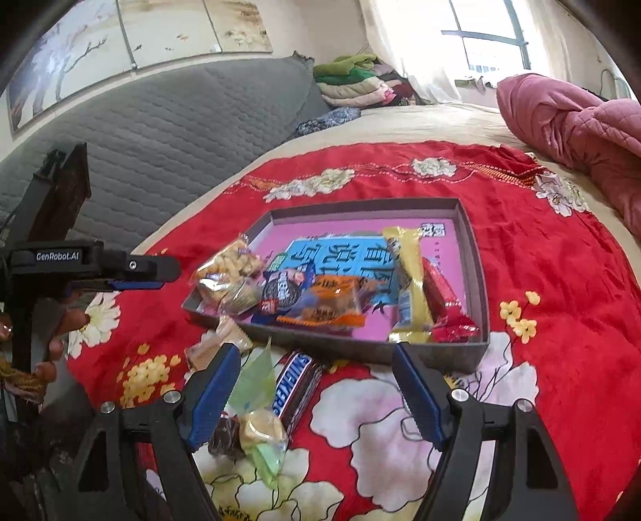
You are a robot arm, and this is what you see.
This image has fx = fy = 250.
Of the surface at [397, 81] and the surface at [389, 425], which is a longer way from the camera?
the surface at [397, 81]
Can you estimate how far the surface at [468, 289] is from the surface at [332, 285]? Give it in cm. A rough figure will do.
roughly 13 centimetres
I'd like to know which is nearer the camera: the surface at [471, 213] or the surface at [309, 189].
the surface at [471, 213]
depth of the surface at [468, 289]
Give it in cm. A rough figure will do.
roughly 20 centimetres
What's the depth of the surface at [245, 169] in this frame? Give it in cm. A rough figure will do.
roughly 85 centimetres
I want to know how far the surface at [332, 285] is from the camera. Give it in cm. A rough figure will do.
roughly 20 centimetres
Let me check the distance from the surface at [397, 81] to the surface at [245, 169]. Give it in cm. A rough figure will do.
roughly 196 centimetres
